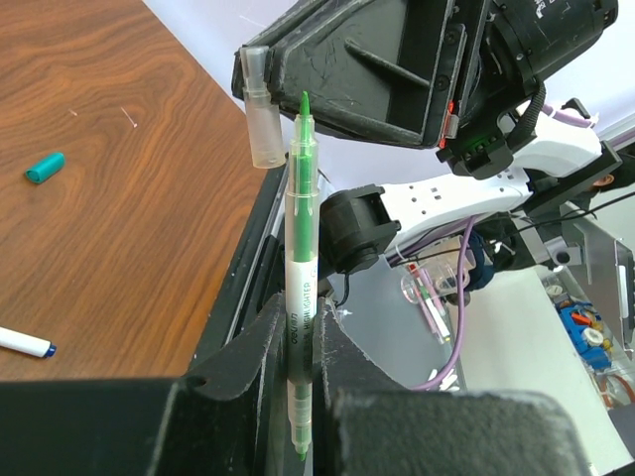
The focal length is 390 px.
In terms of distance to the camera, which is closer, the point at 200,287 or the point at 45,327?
the point at 45,327

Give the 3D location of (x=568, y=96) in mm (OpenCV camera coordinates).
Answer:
(397, -235, 621)

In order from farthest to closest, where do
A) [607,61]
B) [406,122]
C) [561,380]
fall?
[561,380], [607,61], [406,122]

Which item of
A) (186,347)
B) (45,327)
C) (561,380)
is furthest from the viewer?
(561,380)

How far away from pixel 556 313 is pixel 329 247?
2442 mm

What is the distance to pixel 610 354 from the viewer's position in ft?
7.092

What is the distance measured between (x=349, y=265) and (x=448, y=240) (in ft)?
1.548

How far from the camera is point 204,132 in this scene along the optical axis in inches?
20.15

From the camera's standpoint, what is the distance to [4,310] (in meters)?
0.239

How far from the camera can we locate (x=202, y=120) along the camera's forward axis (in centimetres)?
52.3

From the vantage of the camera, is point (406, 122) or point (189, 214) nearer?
point (406, 122)

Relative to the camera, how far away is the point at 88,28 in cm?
42.3

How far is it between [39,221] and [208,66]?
17.23 inches

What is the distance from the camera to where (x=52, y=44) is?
0.370 metres

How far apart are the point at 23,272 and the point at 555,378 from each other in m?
2.486

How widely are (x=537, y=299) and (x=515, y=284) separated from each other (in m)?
0.175

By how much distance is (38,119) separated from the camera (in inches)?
12.61

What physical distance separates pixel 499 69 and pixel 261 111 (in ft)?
0.643

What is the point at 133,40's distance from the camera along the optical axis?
47.9 centimetres

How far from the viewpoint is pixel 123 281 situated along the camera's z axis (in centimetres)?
31.5

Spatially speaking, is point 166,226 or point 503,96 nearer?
point 503,96

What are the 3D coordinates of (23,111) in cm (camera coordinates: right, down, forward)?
(-24.6, -10.6, 31.3)

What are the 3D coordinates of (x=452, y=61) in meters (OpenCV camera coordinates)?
(0.051, -0.071, 0.151)
